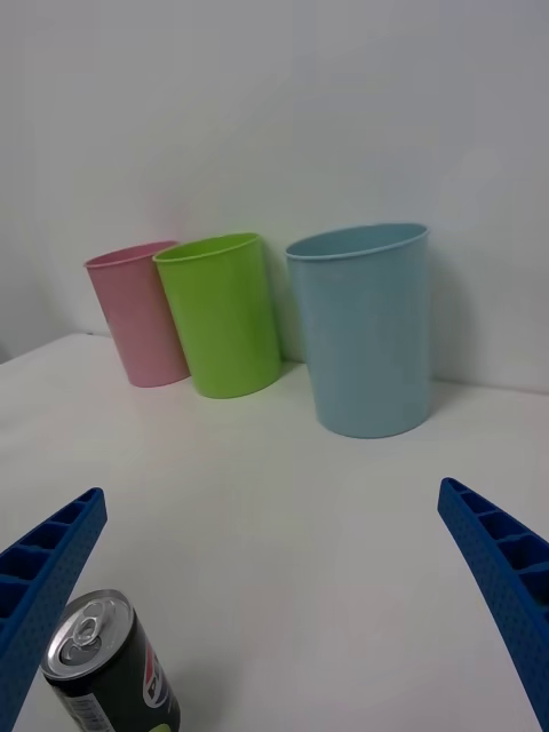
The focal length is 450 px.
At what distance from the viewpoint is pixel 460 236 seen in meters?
0.53

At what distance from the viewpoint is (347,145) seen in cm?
56.0

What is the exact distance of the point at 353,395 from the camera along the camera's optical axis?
0.51 meters

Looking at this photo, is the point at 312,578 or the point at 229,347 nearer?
the point at 312,578

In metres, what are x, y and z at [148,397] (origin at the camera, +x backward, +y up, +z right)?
(-0.749, -0.047, -0.202)

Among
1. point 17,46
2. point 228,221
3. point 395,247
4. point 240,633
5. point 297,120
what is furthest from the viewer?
point 17,46

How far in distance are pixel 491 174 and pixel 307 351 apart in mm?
279

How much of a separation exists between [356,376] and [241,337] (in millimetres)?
213

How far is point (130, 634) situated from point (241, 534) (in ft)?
0.63

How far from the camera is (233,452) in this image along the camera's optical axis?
1.834ft

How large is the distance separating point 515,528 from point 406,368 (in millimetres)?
396

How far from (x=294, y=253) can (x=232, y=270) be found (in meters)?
0.11

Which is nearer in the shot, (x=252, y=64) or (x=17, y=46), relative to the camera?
(x=252, y=64)

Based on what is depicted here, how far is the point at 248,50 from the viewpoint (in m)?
0.58

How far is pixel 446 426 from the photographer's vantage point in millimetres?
527

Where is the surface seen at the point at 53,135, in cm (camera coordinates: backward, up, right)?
(-87.8, 46.3, -42.8)

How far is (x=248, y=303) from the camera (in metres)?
0.64

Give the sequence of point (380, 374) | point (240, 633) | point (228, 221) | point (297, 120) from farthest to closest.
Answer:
point (228, 221)
point (297, 120)
point (380, 374)
point (240, 633)

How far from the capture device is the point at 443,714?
26.6 cm

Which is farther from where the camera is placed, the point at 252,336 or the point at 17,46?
the point at 17,46

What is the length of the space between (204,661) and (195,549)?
0.11m

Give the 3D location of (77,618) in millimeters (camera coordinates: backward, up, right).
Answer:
(-255, -143, -110)

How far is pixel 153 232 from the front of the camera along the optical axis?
83.0 cm
